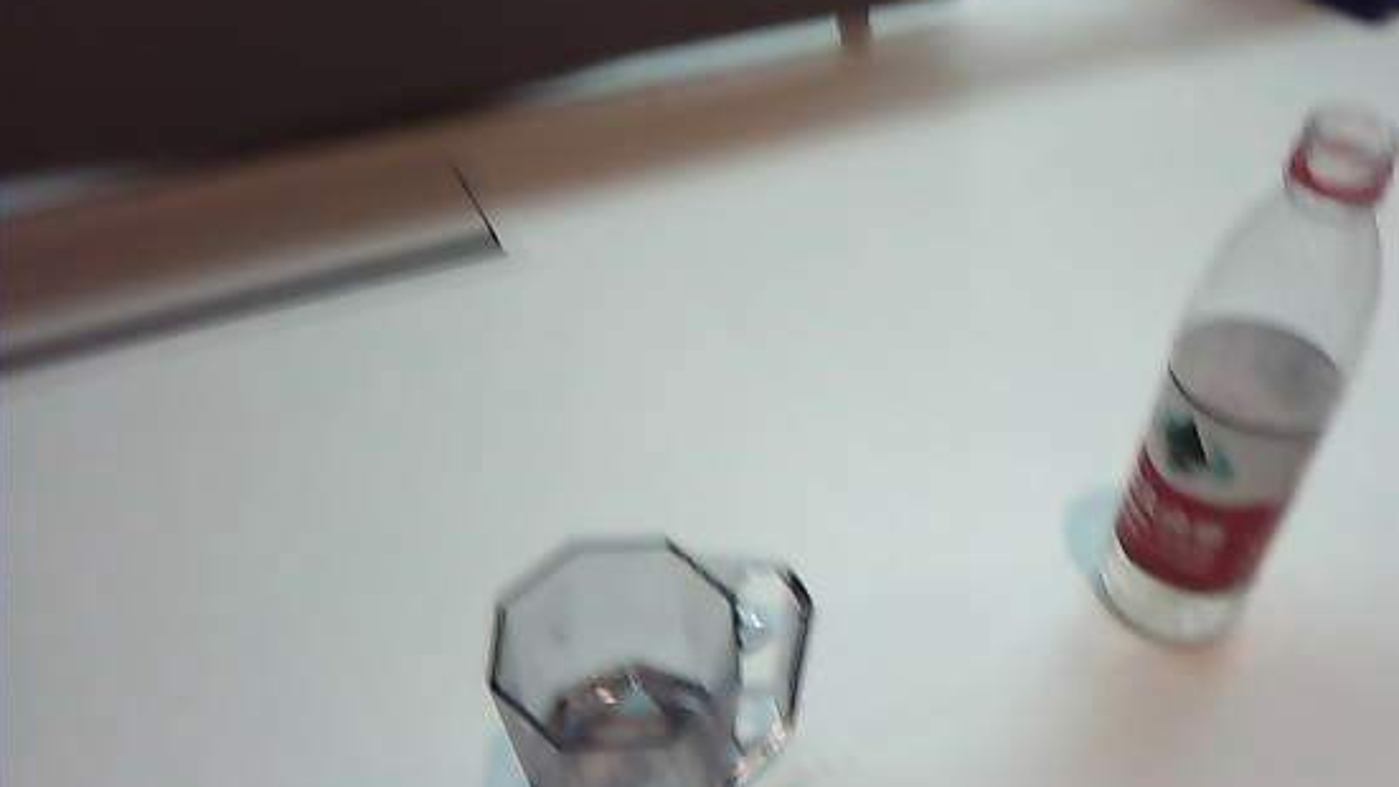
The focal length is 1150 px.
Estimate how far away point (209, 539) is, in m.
0.511
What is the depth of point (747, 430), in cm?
57.9
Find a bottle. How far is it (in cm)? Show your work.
Pixel: (1278, 313)
Opposite edges: (1176, 336), (1333, 408)
Size in pixels = √((1333 - 1176)² + (408 - 336)²) = 173 px
True size ≈ 6.0 cm
Distance from the camera = focal length · true size / size in pixels = 1150 · 6.0 / 173 = 39.9 cm
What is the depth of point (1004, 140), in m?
0.785
